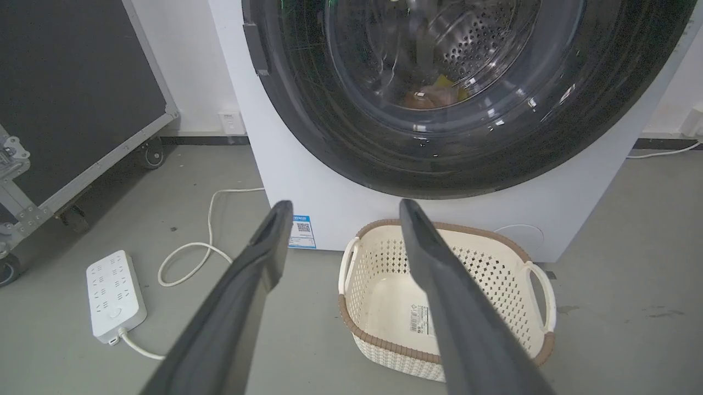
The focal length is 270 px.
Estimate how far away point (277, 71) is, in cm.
35.8
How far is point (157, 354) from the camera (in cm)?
50.8
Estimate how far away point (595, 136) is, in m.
0.338
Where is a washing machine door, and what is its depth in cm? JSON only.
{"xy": [340, 148], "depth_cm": 41.5}
